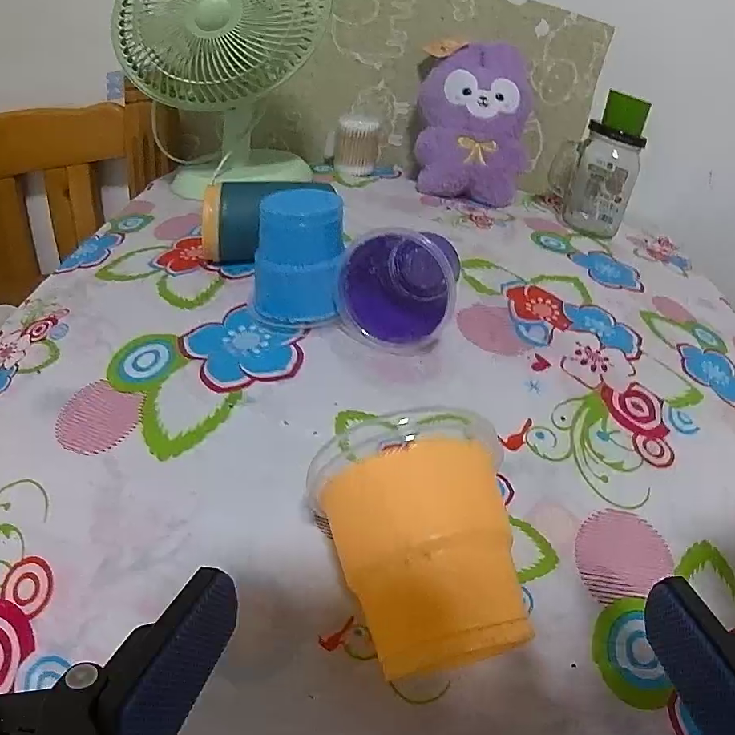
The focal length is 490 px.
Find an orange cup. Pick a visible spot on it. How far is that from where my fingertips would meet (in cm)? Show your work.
Where the fingertips would meet: at (436, 558), depth ~ 13.1 cm
Orange cup: at (408, 495), depth ~ 15.8 cm
Forward = object depth - fingertip depth = 15.8 - 13.1 = 2.7 cm
Right of the fingertips ~ -0.9 cm
Down from the fingertips ~ -1.4 cm
Total distance = sqrt(forward**2 + right**2 + down**2) = sqrt(2.7**2 + (-0.9)**2 + (-1.4)**2) = 3.2 cm
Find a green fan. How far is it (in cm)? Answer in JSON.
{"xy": [203, 36], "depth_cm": 29.9}
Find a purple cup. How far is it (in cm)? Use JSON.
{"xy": [399, 278], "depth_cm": 32.9}
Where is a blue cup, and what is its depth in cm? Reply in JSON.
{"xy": [301, 224], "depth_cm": 26.9}
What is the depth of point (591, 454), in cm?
27.6
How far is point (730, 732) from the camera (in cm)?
6.3
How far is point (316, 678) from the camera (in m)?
0.165
